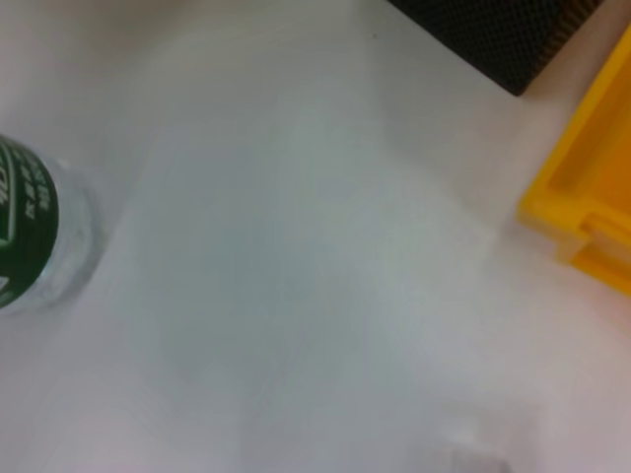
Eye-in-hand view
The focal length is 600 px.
Q1. The surface at <12, 387> is how far from the camera? In inches, please. Format: JSON
A1. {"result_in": 8.2}

Q2. whats closer to the camera the surface at <12, 36> or the surface at <151, 443>
Format: JSON
A2. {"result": "surface at <151, 443>"}

Q3. Estimate how far from the lens the surface at <7, 338> is. In inches, please. Format: JSON
A3. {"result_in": 8.3}

Q4. Quick sanity check: the surface at <270, 278> more than 20 in out from the camera? Format: JSON
A4. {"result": false}

Q5. Between the surface at <6, 101> and the surface at <7, 338>, what's the distance? In inches, please. Format: JSON
A5. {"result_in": 3.5}

Q6. Estimate the distance that separates the surface at <12, 36> and the surface at <151, 443>. In inches, please. Format: JSON
A6. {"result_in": 6.4}

